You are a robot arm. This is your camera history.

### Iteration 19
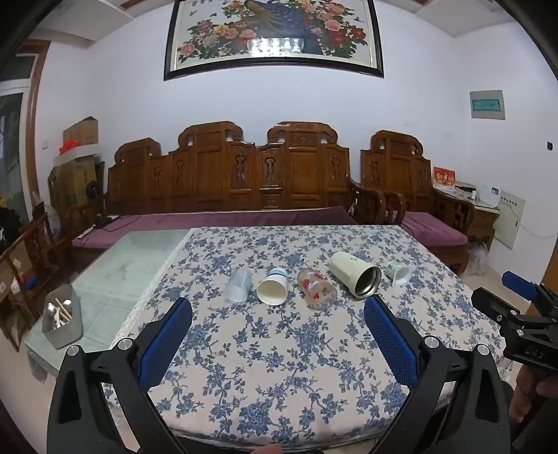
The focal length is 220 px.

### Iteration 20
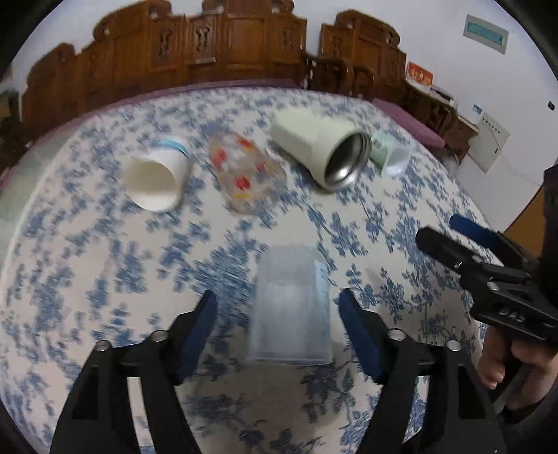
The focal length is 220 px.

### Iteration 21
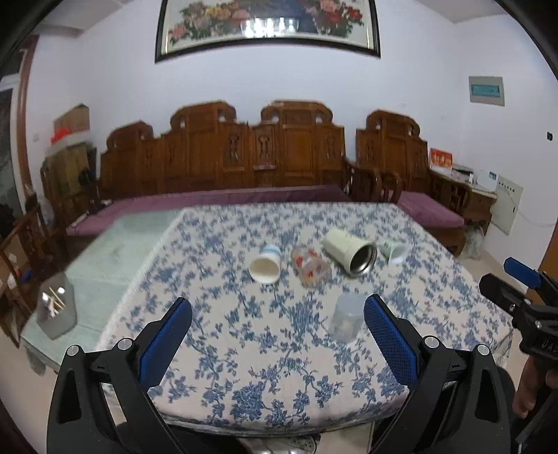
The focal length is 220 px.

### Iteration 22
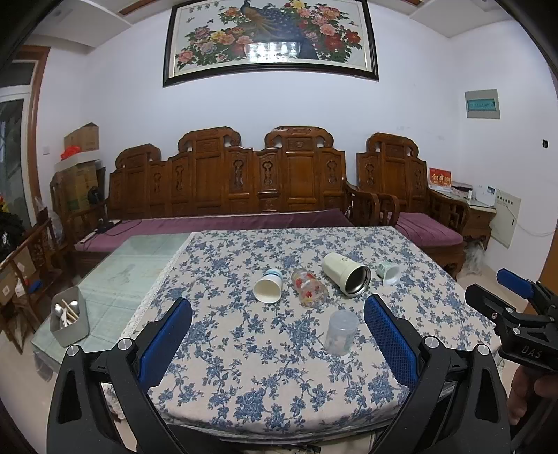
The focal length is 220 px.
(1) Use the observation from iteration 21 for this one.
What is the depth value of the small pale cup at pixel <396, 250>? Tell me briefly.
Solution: The depth is 53 centimeters.
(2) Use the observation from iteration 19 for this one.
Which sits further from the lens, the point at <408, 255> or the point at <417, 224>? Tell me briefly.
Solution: It's the point at <417, 224>.
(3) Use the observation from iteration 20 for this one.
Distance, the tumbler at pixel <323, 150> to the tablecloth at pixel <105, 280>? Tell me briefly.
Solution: I'd say 27 centimeters.
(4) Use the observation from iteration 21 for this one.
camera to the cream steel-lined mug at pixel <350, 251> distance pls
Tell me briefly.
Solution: The depth is 47 centimeters.
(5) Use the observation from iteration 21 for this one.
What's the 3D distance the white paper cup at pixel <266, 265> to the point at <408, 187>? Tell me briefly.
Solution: Roughly 160 centimeters.
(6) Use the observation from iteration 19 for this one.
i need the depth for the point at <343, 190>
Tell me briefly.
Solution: It's about 154 centimeters away.
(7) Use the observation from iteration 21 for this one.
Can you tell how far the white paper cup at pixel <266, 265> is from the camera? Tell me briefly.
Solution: The depth is 47 centimeters.
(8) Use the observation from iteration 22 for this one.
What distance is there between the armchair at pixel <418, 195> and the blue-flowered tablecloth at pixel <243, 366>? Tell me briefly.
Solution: Close to 187 centimeters.
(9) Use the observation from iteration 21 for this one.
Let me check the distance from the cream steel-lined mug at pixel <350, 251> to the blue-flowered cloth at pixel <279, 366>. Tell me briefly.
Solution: ~29 centimeters
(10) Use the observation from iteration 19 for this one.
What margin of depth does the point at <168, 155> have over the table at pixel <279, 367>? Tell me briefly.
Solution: Approximately 114 centimeters.
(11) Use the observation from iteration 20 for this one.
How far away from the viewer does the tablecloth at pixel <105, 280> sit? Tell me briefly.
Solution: Around 16 centimeters.
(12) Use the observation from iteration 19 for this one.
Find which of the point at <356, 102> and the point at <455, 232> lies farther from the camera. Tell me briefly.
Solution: The point at <356, 102> lies farther out.
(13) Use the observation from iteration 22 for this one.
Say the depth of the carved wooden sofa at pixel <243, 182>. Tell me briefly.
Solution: That's 157 centimeters.
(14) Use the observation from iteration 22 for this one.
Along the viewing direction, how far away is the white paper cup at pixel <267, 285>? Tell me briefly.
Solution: Maybe 52 centimeters.
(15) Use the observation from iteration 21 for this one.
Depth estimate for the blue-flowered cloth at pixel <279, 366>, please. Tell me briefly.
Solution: That's 31 centimeters.
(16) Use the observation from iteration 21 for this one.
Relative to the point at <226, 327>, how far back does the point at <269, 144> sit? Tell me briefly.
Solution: Something like 106 centimeters.
